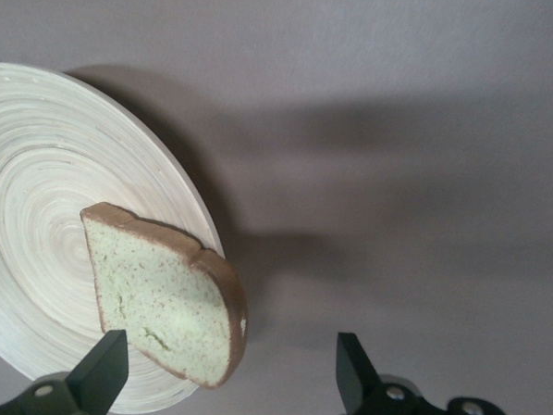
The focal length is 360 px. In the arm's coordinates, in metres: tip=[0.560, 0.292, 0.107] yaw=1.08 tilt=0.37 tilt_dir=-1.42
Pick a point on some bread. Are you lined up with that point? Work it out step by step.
Bread: pixel (165, 288)
Going straight down, the gripper lands at: (287, 245)
Offset right in the image ~ -0.075 m
Offset up in the image ~ -0.022 m
Image right, in the arm's axes = (cos(yaw), sin(yaw)) = (cos(1.08), sin(1.08)) = (0.471, 0.882)
Image up, in the arm's axes = (-sin(yaw), cos(yaw)) = (-0.882, 0.471)
Move = offset right * image right + offset up * image up = -0.075 * (0.471, 0.882) + (-0.022) * (-0.882, 0.471) = (-0.016, -0.077) m
Target = tip + move = (0.560, 0.292) + (-0.016, -0.077) = (0.544, 0.215) m
Length of the move = sqrt((-0.016)**2 + (-0.077)**2) = 0.079 m
Lined up (within 0.02 m)? 0.079 >= 0.02, so no
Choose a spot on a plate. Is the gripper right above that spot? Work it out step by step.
Plate: pixel (52, 148)
Going straight down, the gripper lands at: (287, 245)
Offset right in the image ~ -0.188 m
Offset up in the image ~ 0.066 m
Image right, in the arm's axes = (cos(yaw), sin(yaw)) = (cos(1.08), sin(1.08)) = (0.471, 0.882)
Image up, in the arm's axes = (-sin(yaw), cos(yaw)) = (-0.882, 0.471)
Move = offset right * image right + offset up * image up = -0.188 * (0.471, 0.882) + 0.066 * (-0.882, 0.471) = (-0.147, -0.135) m
Target = tip + move = (0.560, 0.292) + (-0.147, -0.135) = (0.413, 0.157) m
Length of the move = sqrt((-0.147)**2 + (-0.135)**2) = 0.200 m
Lined up (within 0.02 m)? 0.200 >= 0.02, so no
